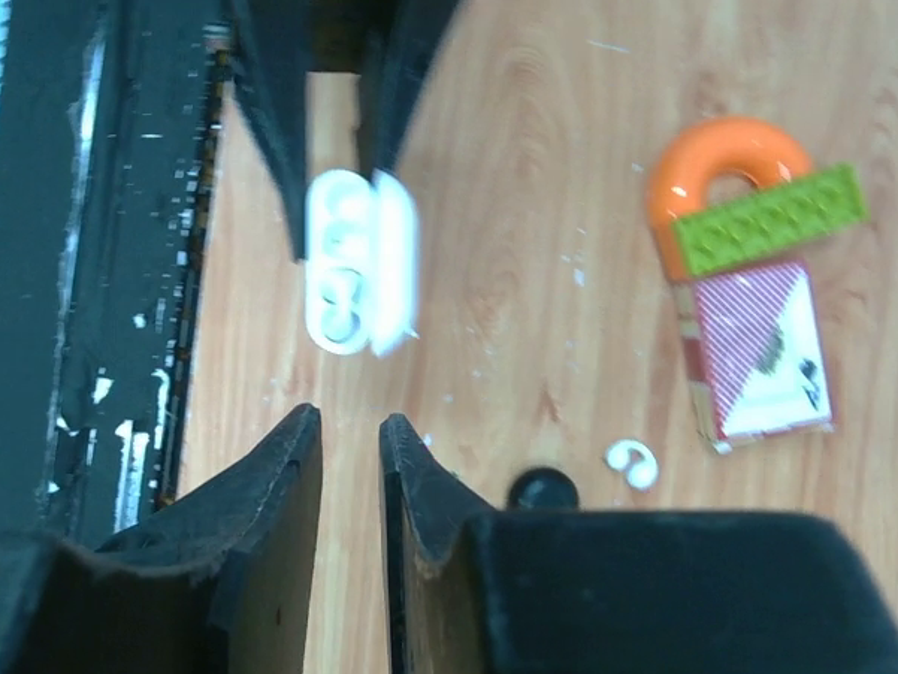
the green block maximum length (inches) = 4
